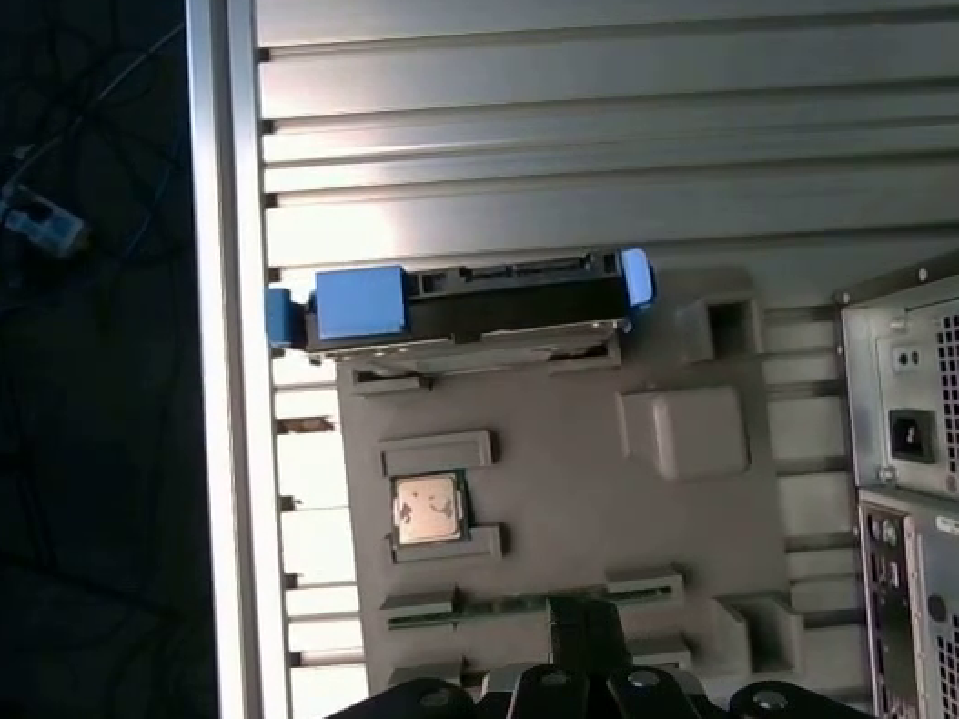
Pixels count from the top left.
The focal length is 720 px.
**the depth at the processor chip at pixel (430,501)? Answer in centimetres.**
35.5 centimetres or so.

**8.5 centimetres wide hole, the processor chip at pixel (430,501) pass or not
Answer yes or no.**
Yes.

